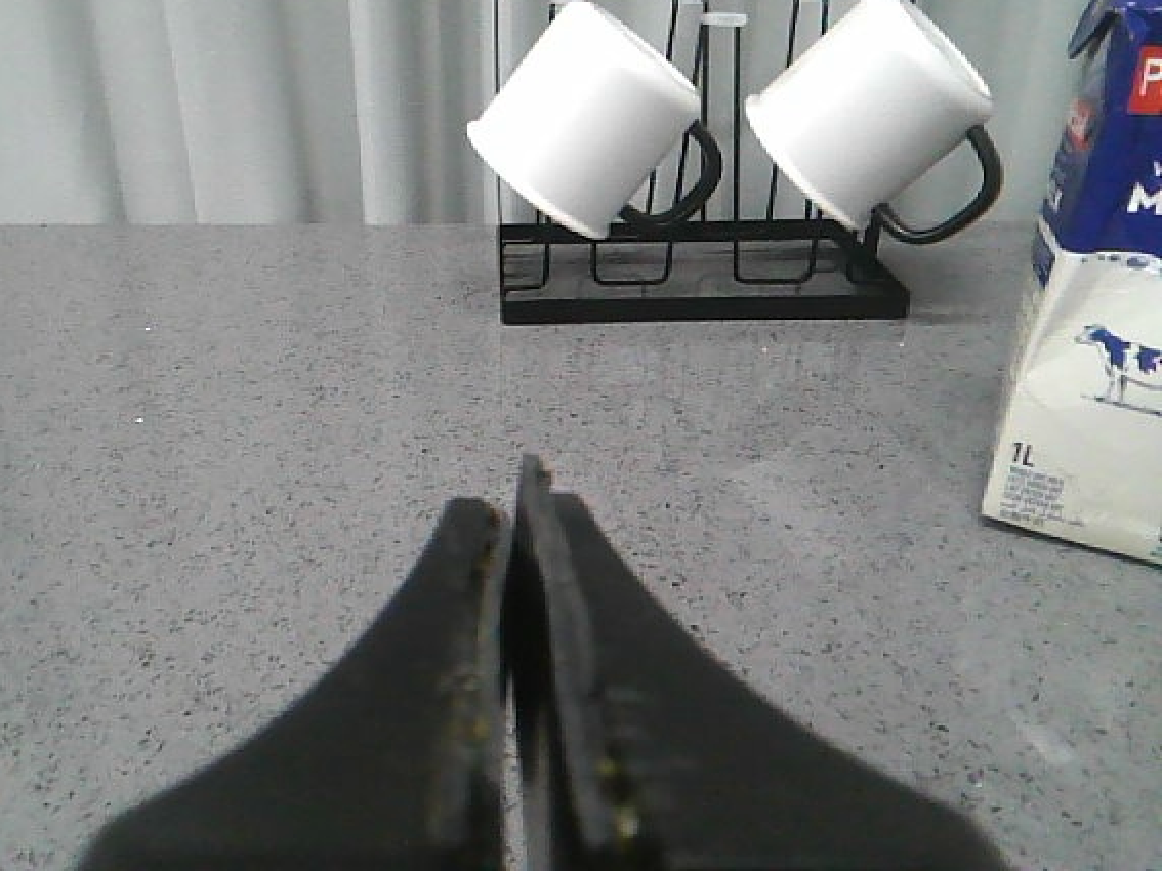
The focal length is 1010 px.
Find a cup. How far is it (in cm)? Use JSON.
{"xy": [595, 103], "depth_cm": 48.0}
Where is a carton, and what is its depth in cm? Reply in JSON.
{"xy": [1076, 449], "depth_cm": 36.2}
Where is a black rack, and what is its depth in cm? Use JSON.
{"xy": [773, 265], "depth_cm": 61.5}
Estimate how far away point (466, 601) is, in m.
0.09
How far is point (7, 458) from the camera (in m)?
0.44
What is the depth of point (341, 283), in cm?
62.2
